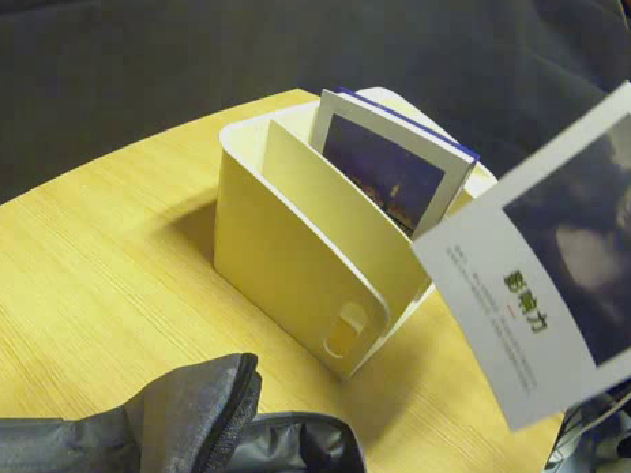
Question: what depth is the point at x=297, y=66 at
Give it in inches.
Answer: The point at x=297, y=66 sits about 34.6 in away.

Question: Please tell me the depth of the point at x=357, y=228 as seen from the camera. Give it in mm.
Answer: I'd estimate 457 mm.

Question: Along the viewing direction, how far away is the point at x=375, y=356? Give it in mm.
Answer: Approximately 486 mm.

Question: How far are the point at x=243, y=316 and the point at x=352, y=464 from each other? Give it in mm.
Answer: Best guess: 229 mm.

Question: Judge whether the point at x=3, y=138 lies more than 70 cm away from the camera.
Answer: no

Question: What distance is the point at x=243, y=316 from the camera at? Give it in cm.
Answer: Roughly 47.8 cm.

